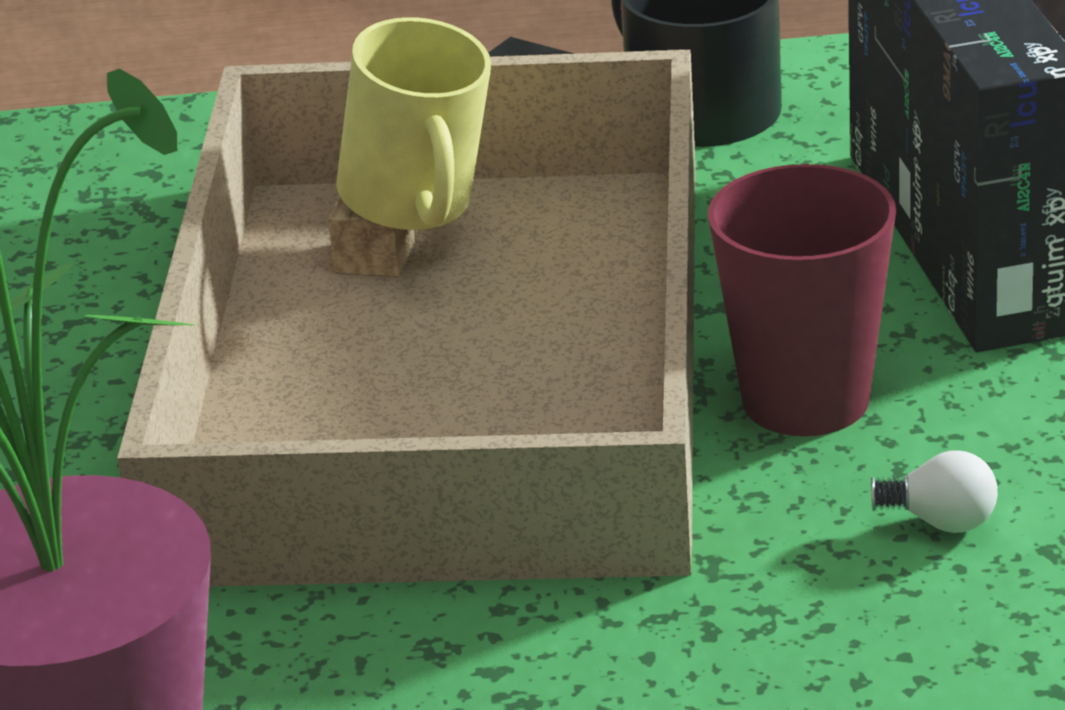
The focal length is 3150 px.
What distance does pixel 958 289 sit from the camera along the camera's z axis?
1.62 meters

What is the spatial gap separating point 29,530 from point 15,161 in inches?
23.02

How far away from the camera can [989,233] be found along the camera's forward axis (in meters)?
1.57

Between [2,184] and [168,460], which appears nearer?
[168,460]

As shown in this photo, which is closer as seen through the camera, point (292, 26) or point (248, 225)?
point (248, 225)

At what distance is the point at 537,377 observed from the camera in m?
1.61

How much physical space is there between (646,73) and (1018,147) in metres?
0.27

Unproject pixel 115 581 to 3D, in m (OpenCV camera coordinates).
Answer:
(-0.171, 0.093, 1.295)

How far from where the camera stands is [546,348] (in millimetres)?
1630

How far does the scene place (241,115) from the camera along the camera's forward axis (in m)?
1.75

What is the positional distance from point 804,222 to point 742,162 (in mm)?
221

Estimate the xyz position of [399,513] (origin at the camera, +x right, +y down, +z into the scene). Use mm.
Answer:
(-61, 73, 1454)

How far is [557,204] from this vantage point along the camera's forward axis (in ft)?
5.75

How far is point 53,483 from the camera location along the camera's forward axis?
1.29m

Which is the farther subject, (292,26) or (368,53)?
(292,26)

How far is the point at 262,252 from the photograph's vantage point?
1730 millimetres

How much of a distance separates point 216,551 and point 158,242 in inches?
12.84
